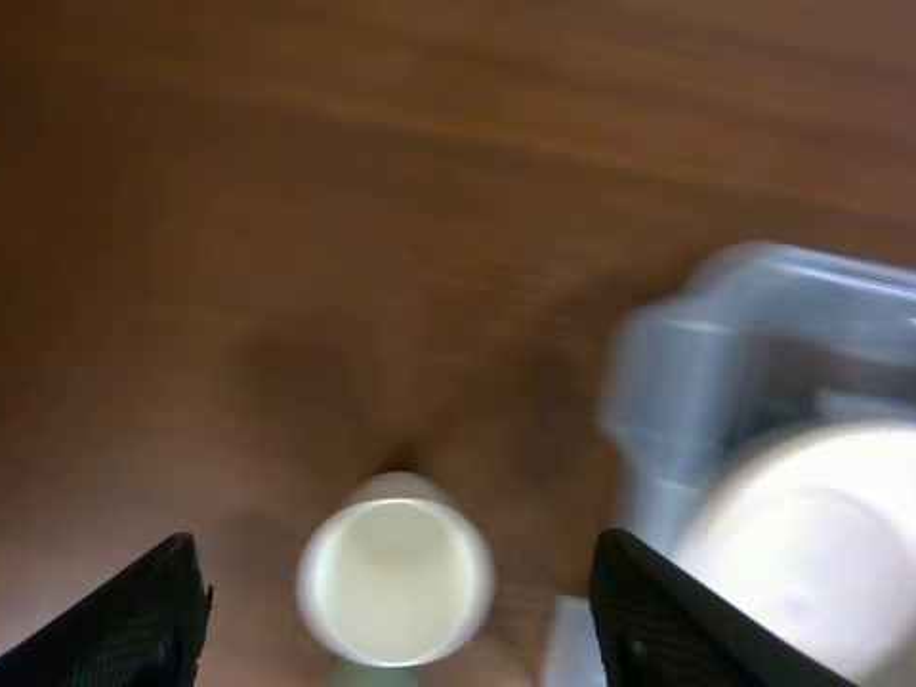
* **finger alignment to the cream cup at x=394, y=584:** Left 0.5 centimetres and down 15.5 centimetres
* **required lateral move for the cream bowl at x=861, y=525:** Right
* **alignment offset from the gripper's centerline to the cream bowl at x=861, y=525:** Right 24.0 centimetres and down 15.5 centimetres
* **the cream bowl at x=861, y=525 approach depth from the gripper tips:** 17.8 centimetres
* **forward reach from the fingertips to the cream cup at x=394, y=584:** 13.9 centimetres
